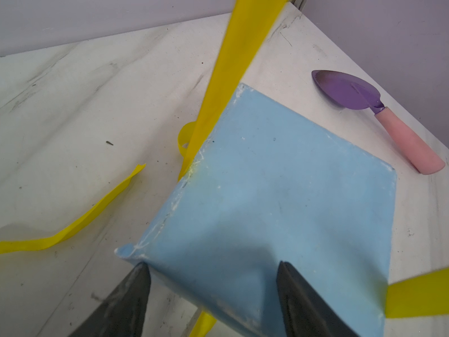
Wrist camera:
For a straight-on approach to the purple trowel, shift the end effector 19 centimetres to the right and 6 centimetres up.
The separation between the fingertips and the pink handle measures 32 centimetres.
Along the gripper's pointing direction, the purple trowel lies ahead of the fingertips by 23 centimetres.
